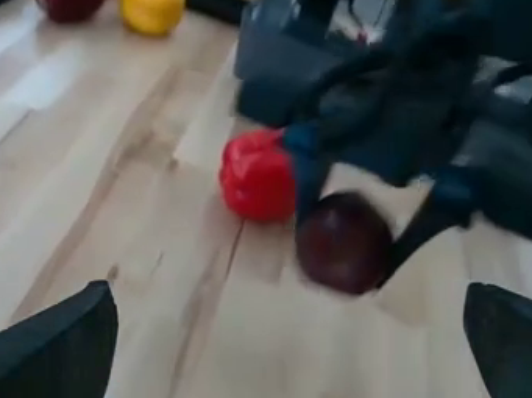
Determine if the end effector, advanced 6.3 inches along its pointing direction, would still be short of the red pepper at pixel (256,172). yes
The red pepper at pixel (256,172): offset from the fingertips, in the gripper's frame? left 0.2 inches, down 2.2 inches, forward 12.6 inches
